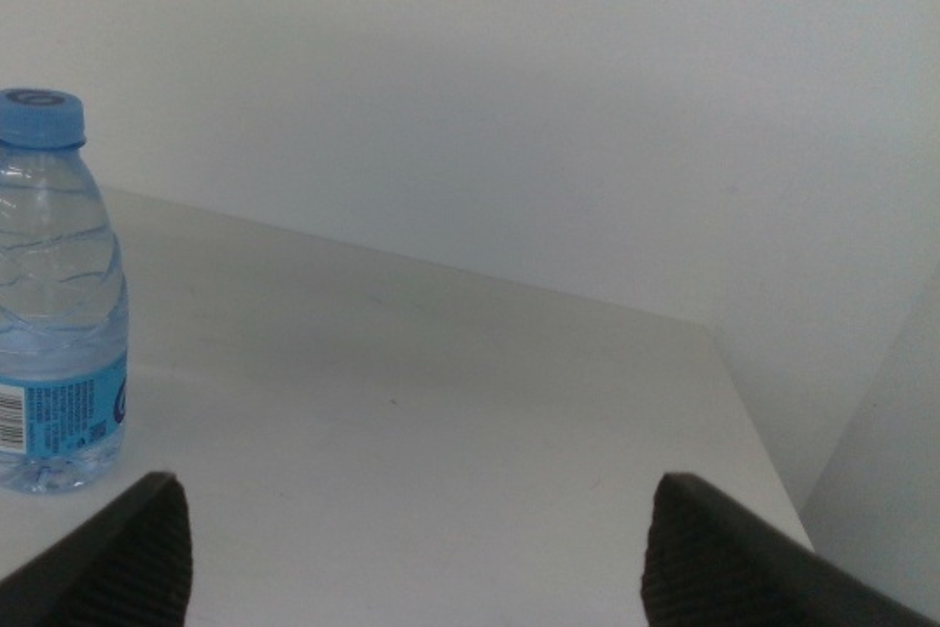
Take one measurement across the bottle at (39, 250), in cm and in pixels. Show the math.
Real size ~ 16.7 cm
Endpoints: (35, 90), (47, 492)
Size in pixels = sqrt((47 - 35)**2 + (492 - 90)**2) = 402 px
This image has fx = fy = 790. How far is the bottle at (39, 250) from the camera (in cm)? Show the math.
Depth = focal length * real size / size in pixels = 790 * 16.7 / 402 = 32.8 cm
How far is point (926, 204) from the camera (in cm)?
59.1
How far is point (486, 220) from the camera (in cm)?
64.0
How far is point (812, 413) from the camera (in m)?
0.679
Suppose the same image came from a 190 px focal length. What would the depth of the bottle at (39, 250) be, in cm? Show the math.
Depth = focal length * real size / size in pixels = 190 * 16.7 / 402 = 7.9 cm
